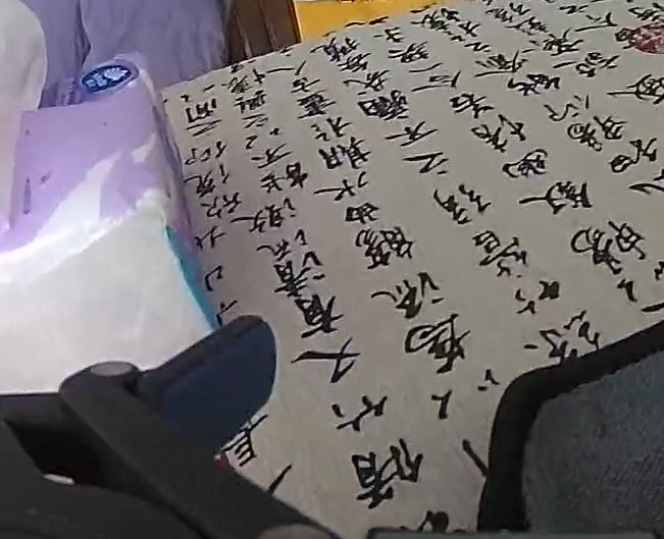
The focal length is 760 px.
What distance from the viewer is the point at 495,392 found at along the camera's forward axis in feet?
0.68

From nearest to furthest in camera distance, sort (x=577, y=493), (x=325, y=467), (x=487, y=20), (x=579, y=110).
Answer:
1. (x=577, y=493)
2. (x=325, y=467)
3. (x=579, y=110)
4. (x=487, y=20)

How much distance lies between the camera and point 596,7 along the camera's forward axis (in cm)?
39.2

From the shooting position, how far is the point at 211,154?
14.26 inches

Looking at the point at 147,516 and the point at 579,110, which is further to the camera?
the point at 579,110

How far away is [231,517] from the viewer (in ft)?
0.23

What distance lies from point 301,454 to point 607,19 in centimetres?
29.7

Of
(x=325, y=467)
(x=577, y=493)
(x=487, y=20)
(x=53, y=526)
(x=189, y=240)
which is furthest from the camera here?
(x=487, y=20)

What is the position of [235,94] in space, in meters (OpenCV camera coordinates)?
(-0.055, -0.094, 0.413)

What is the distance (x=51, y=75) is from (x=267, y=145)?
520 millimetres

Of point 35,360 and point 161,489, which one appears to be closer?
point 161,489

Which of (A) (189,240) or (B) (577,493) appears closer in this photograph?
(B) (577,493)

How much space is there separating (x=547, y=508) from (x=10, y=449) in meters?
0.12

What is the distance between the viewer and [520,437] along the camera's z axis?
16.9cm

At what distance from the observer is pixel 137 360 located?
0.24 m

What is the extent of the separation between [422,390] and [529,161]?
0.12 metres

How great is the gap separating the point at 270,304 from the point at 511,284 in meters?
0.08

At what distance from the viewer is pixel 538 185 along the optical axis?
277 millimetres

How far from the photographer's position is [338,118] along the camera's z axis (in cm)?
36.0

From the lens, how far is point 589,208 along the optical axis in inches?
10.18

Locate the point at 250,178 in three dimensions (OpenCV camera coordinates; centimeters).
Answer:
(-3.6, -3.9, 33.6)

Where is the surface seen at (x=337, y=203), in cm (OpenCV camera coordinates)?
(0.2, -2.6, 30.2)

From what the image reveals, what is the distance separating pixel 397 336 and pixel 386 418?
0.108 ft
